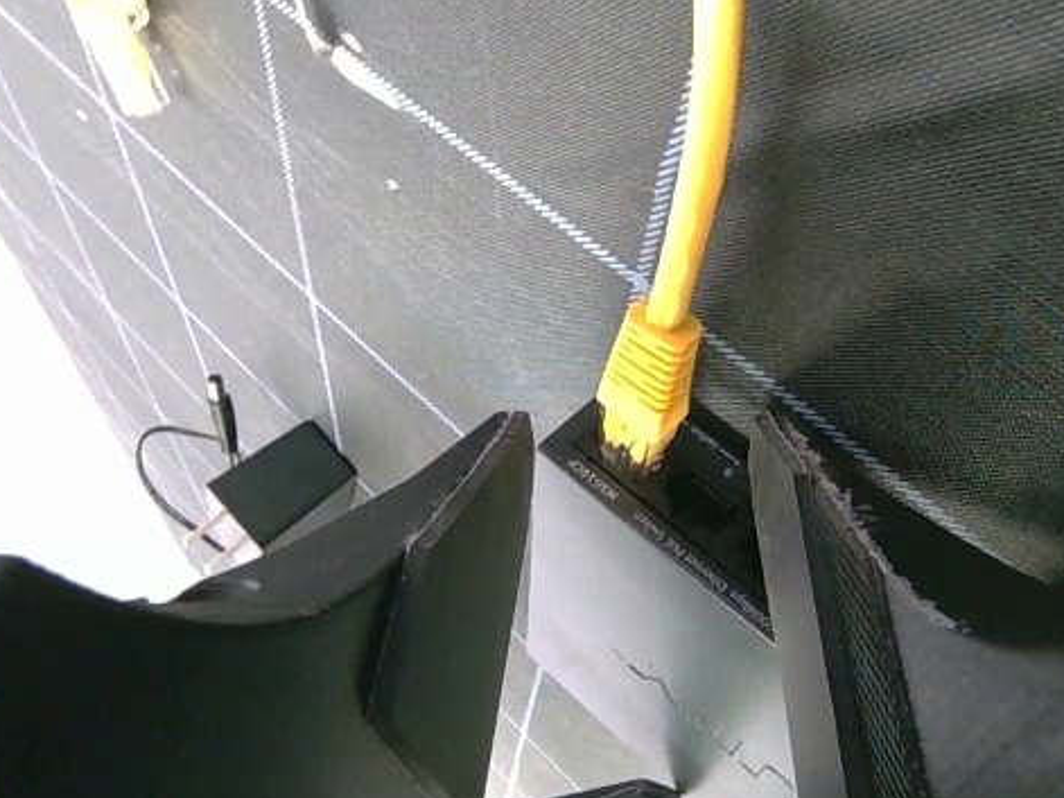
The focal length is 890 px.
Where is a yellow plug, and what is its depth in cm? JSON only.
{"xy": [642, 396], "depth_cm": 13.8}
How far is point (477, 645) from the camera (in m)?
0.107
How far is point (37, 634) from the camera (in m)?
0.037
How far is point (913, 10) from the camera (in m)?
0.095
